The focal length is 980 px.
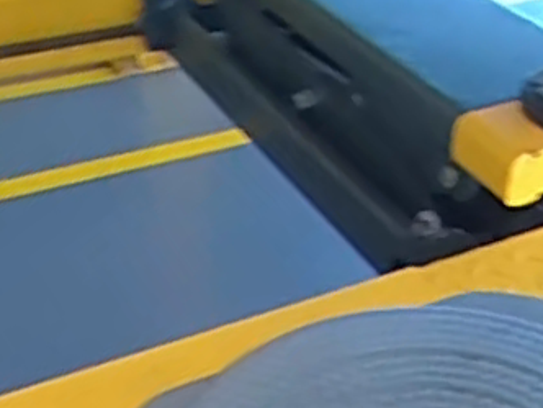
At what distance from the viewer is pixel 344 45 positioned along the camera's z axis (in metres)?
1.077

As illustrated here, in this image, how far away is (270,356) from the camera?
64.9 centimetres

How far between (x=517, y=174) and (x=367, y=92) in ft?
0.886

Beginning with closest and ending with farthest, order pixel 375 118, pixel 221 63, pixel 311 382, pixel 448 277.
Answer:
pixel 311 382 < pixel 448 277 < pixel 375 118 < pixel 221 63

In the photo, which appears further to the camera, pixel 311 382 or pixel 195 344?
pixel 195 344

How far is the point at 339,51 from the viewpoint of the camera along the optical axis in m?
1.103

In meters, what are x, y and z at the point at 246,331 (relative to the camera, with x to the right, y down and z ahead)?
(-0.018, 0.095, 0.731)

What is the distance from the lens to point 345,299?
0.787 metres

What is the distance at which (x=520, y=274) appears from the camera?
2.653ft

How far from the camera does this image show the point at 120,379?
2.331 ft

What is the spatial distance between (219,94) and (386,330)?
795 mm

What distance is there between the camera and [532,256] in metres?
0.820

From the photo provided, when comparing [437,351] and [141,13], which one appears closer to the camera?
[437,351]

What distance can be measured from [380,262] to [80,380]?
1.496 feet

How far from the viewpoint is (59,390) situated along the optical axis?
698mm

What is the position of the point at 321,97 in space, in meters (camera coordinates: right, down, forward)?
(0.060, -0.128, 1.177)

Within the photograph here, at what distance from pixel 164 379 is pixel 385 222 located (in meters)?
0.415

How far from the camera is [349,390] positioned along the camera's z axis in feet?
2.050

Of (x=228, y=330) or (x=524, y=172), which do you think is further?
(x=524, y=172)

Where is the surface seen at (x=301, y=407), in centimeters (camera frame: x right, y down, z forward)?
(1.9, 12.6, 61.3)

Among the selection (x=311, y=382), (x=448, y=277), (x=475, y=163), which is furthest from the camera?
(x=475, y=163)

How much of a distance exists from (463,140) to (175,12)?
732 mm

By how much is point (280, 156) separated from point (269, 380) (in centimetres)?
64.6
